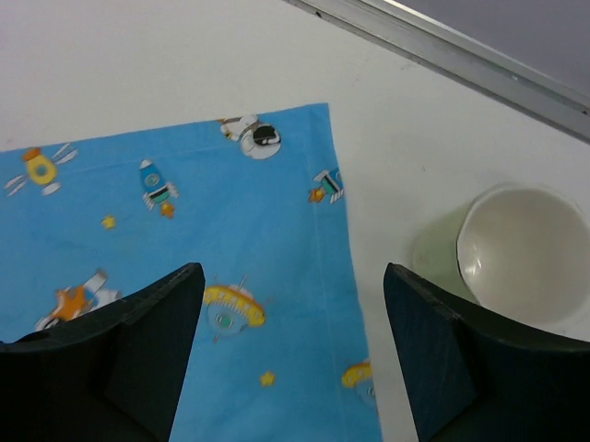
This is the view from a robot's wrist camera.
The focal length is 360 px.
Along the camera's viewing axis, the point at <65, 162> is 325 mm out.
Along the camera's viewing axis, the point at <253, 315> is 303 mm out.
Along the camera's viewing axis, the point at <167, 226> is 315 mm out.
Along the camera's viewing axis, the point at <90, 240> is 313 mm out.
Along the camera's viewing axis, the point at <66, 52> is 344 mm out.
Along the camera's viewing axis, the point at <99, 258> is 310 mm out.
